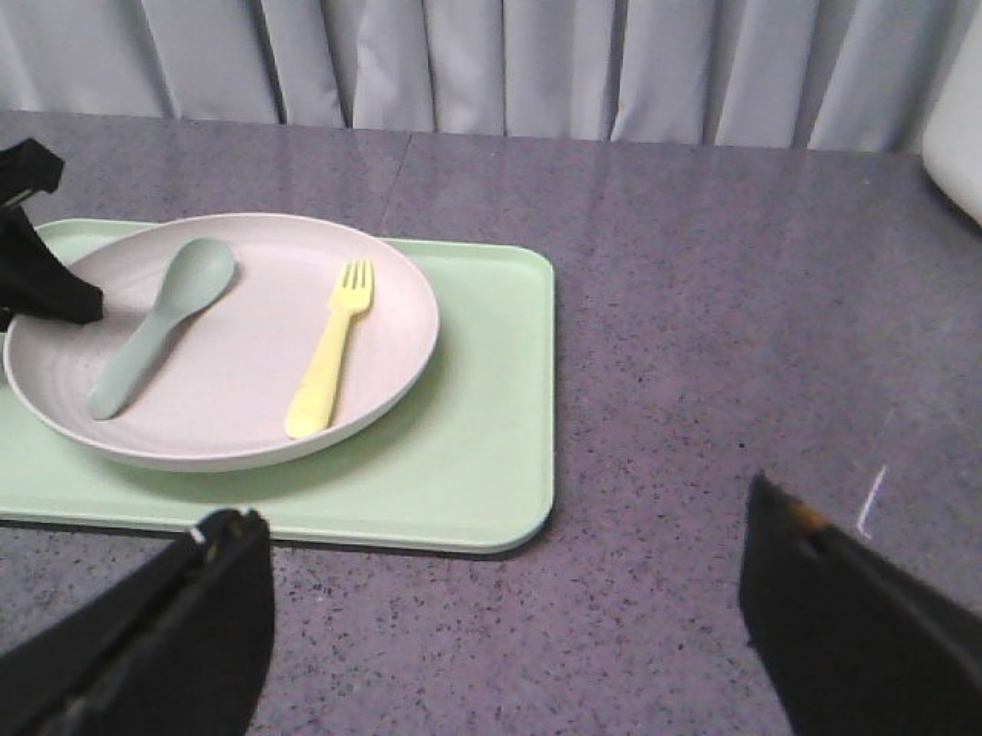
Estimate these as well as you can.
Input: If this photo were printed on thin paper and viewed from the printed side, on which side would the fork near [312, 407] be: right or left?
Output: Left
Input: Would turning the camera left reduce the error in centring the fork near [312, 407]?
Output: Yes
